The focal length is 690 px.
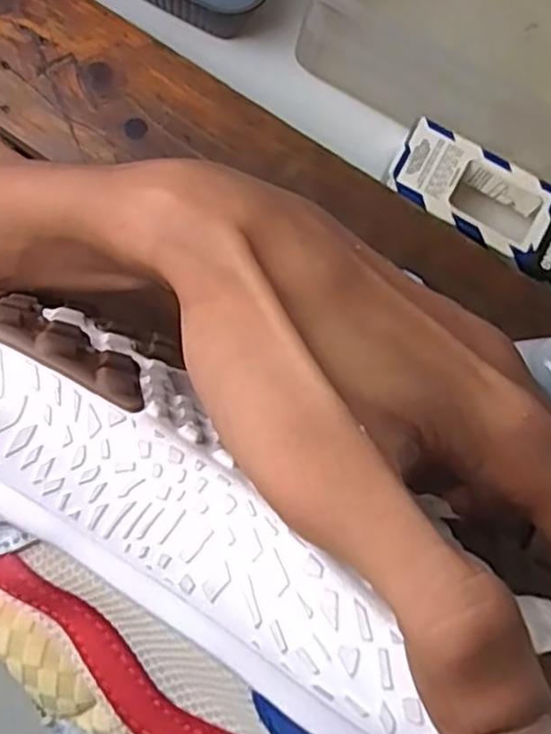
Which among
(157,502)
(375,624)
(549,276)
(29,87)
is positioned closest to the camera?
(375,624)

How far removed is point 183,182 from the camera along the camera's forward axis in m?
0.170

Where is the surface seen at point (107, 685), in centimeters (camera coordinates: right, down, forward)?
(-4.4, 7.8, 18.6)

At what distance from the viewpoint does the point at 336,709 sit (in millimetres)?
151

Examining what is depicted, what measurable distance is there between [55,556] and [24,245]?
9.1 centimetres

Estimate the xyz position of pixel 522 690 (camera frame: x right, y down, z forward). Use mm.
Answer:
(38, 50, 128)

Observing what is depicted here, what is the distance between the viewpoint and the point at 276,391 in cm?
15.1

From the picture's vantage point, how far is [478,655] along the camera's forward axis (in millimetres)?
124

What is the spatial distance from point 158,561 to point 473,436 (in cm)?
8.0

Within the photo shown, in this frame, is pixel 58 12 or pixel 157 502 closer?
pixel 157 502

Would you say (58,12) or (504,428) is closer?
(504,428)

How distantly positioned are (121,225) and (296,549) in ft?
0.290

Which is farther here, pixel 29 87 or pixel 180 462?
pixel 29 87

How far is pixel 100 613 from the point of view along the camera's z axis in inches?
7.28

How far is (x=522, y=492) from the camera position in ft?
0.606

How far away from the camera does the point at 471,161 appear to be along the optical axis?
1.362 ft

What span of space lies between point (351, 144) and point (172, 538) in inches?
16.62

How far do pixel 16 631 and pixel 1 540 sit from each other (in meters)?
0.025

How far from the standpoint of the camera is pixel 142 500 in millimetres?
170

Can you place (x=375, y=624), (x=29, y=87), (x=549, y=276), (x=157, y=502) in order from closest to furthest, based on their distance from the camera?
(x=375, y=624) < (x=157, y=502) < (x=29, y=87) < (x=549, y=276)

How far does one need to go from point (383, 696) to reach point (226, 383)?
0.066 metres

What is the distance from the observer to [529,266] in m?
0.417

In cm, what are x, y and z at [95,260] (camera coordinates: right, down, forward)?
(-5.5, -3.3, 20.3)
